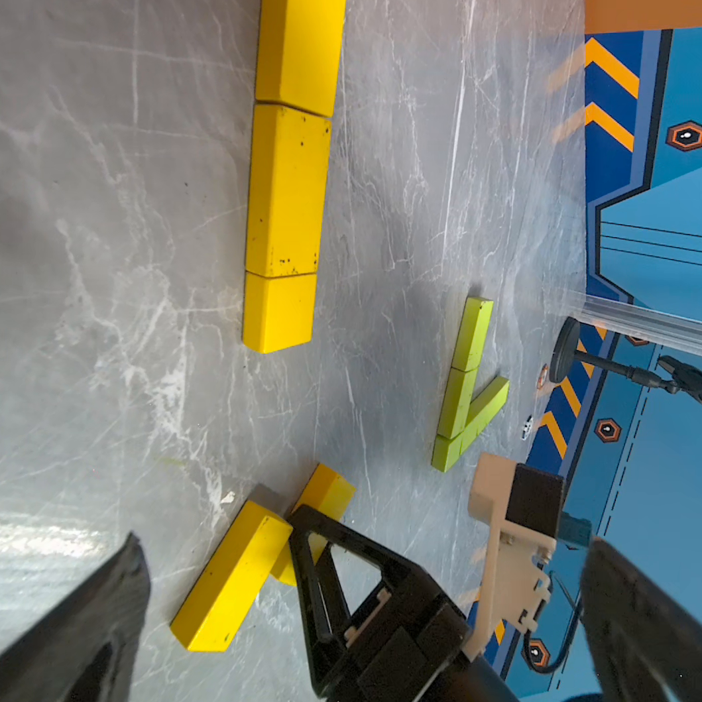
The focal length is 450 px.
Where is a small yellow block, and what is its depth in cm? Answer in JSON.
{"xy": [279, 298], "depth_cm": 18.4}
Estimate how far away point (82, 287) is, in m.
0.136
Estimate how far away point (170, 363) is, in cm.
16.7
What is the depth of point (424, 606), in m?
0.197
